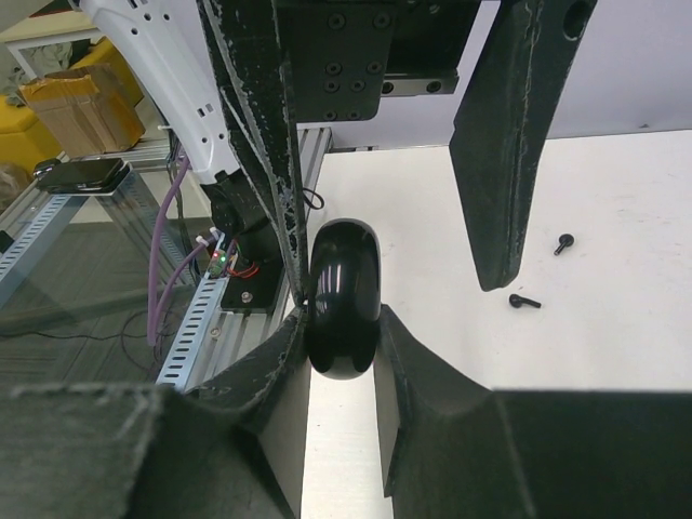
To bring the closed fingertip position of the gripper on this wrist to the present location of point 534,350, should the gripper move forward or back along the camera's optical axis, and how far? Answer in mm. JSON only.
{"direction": "forward", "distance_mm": 270}

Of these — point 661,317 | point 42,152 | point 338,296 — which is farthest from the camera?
point 42,152

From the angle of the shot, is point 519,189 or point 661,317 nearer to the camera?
point 519,189

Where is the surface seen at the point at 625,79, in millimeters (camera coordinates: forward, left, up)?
(643, -429, 283)

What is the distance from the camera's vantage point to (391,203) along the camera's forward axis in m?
0.60

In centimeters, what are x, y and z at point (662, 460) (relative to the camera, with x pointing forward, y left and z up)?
(3.1, -2.3, -1.5)

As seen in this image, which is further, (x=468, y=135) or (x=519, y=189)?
(x=468, y=135)

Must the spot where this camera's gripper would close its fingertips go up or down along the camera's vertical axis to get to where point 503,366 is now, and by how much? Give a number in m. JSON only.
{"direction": "down", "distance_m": 0.085}

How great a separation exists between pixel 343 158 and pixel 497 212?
586 millimetres

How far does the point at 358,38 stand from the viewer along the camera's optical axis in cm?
13.8

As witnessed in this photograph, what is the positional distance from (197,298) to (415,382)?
50.8 cm

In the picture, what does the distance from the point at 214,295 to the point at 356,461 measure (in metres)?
0.28

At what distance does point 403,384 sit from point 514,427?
0.154ft

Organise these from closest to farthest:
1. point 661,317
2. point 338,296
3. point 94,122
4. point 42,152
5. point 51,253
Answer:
point 338,296, point 661,317, point 51,253, point 94,122, point 42,152

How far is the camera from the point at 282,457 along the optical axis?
74 mm

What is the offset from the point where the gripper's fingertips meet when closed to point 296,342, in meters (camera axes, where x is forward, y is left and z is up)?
(-0.042, 0.011, -0.003)

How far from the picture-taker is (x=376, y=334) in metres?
0.12

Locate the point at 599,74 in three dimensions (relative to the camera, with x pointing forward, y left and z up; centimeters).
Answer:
(64.1, -38.8, 29.0)

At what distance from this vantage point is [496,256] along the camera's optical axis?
0.447 ft

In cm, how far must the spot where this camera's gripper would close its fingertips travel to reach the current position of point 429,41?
10.6

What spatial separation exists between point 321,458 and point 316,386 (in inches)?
2.83

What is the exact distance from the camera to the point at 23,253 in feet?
2.17

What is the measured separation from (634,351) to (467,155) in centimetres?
36.3

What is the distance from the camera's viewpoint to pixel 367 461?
0.38m

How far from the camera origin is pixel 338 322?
0.12m

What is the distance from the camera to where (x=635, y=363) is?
1.296 feet
